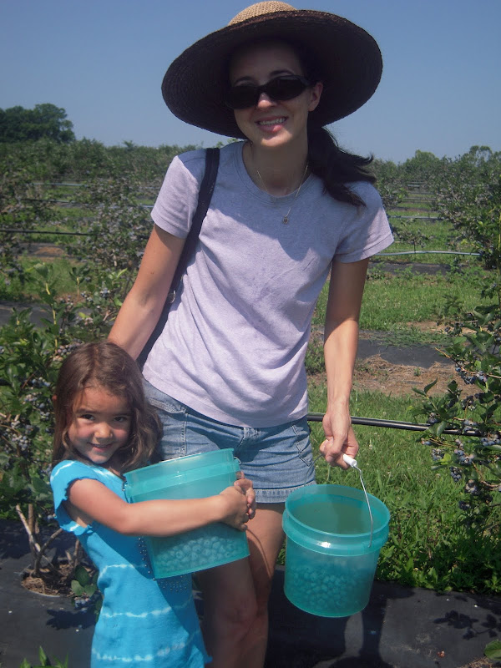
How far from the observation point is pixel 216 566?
1584 millimetres

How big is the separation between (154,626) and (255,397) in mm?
557

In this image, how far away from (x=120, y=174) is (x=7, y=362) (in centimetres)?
793

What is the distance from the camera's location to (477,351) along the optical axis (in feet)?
7.35

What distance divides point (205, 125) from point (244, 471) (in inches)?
38.0

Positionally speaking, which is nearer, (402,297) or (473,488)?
(473,488)

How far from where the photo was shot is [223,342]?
1.57m

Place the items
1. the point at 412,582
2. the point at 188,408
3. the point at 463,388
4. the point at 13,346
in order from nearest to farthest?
the point at 188,408
the point at 13,346
the point at 412,582
the point at 463,388

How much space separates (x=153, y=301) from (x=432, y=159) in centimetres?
2804

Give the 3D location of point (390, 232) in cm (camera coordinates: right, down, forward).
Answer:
(36, -26, 172)

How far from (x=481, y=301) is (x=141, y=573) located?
5414 mm

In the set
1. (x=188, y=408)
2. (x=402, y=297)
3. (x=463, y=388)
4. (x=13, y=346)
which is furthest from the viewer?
(x=402, y=297)

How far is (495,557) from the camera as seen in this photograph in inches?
99.3

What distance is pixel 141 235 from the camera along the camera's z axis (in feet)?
20.3

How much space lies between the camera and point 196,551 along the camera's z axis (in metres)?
1.40

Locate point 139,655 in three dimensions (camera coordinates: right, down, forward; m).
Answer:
(-0.25, 0.71, 1.48)

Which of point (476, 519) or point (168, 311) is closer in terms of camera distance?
point (168, 311)

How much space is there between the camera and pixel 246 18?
149 cm

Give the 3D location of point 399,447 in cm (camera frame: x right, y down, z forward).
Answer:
(81, 62, 363)

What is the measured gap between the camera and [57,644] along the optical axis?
212 centimetres

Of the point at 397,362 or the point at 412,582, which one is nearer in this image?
the point at 412,582

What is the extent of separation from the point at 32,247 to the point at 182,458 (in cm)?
1090

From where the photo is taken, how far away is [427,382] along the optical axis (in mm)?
4988
